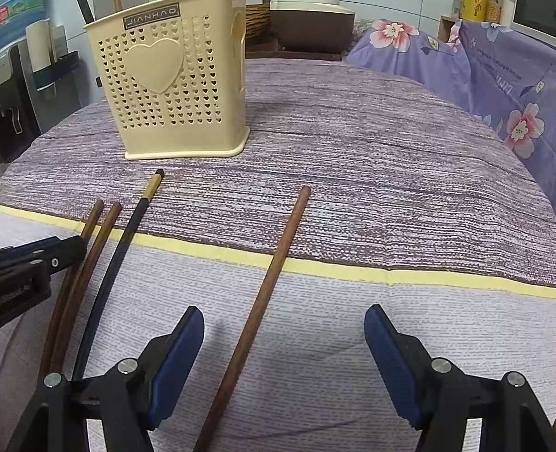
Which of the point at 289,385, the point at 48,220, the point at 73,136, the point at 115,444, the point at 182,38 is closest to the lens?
the point at 115,444

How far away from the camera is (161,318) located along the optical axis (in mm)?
142

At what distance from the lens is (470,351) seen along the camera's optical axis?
0.384ft

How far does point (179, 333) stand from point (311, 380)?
6.7 centimetres

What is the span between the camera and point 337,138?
0.276m

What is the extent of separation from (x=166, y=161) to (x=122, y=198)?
5.9 cm

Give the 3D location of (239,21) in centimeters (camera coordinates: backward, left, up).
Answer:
(-18.8, 3.3, 17.1)

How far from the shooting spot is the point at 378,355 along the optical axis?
9.5 cm

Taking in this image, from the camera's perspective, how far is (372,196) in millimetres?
211

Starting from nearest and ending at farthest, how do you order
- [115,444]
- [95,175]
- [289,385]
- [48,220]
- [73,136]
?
1. [115,444]
2. [289,385]
3. [48,220]
4. [95,175]
5. [73,136]

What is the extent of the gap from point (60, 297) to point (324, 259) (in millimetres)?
181

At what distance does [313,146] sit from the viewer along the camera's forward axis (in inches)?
10.44

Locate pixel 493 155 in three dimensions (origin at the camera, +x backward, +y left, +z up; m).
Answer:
(-0.265, -0.266, 0.090)

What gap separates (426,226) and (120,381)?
20.3 cm

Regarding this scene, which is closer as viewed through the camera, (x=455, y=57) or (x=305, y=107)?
(x=305, y=107)

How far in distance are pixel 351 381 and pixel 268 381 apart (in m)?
0.040

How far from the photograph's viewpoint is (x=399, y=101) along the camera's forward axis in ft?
1.196

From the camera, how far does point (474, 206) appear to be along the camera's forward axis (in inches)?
7.77

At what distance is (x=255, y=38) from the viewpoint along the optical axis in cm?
74.2

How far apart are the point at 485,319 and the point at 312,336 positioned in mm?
107

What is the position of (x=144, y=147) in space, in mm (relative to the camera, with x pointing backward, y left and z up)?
(-257, 136, 81)

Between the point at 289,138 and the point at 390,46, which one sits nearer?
the point at 289,138

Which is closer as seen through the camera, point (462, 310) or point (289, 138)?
point (462, 310)
